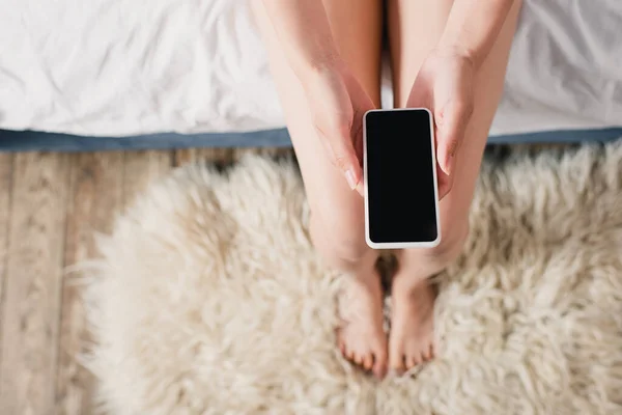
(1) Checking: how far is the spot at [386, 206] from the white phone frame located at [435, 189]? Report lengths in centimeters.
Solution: Estimated: 5.7 cm.
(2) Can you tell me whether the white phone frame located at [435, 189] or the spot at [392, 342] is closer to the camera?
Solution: The white phone frame located at [435, 189] sits closer.
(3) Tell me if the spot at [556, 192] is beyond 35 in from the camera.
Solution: Yes.
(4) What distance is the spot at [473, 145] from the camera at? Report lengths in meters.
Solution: The spot at [473, 145] sits about 0.998 m away.
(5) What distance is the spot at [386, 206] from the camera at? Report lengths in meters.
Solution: Approximately 0.893 m.
